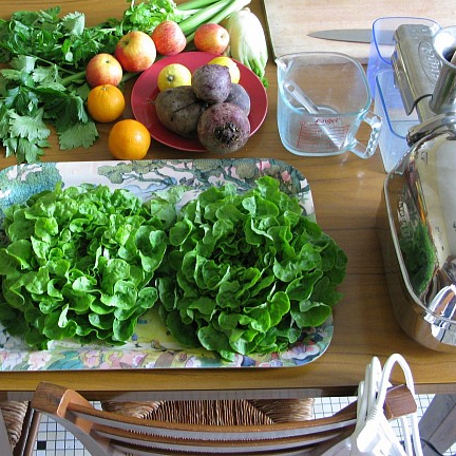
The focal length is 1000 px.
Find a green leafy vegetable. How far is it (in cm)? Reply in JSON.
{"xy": [54, 72], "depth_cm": 147.5}
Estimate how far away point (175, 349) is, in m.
1.23
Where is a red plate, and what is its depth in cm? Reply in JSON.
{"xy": [191, 63], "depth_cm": 150.6}
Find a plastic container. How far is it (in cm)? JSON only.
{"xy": [392, 91], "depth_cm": 140.8}
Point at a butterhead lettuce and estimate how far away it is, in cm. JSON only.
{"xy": [246, 271], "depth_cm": 120.9}
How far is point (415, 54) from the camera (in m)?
1.31
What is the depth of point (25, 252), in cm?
123.0
